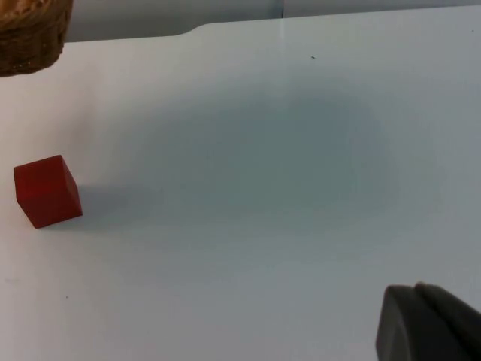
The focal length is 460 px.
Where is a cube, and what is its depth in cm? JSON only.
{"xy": [47, 192], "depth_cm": 45.8}
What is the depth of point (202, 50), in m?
0.69
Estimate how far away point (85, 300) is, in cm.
43.3
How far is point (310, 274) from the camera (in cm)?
43.8
